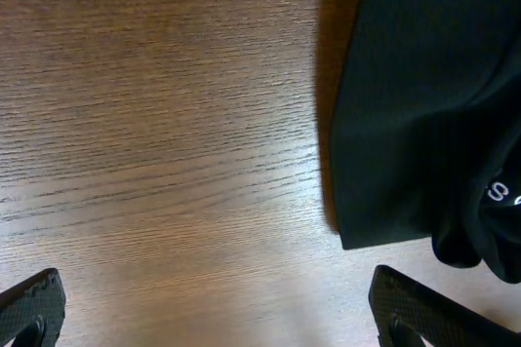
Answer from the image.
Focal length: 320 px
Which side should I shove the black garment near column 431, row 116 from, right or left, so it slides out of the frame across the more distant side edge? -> Right
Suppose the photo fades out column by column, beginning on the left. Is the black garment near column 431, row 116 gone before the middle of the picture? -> No
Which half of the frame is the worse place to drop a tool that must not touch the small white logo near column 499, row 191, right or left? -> Right
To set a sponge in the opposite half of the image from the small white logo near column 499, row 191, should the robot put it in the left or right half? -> Left
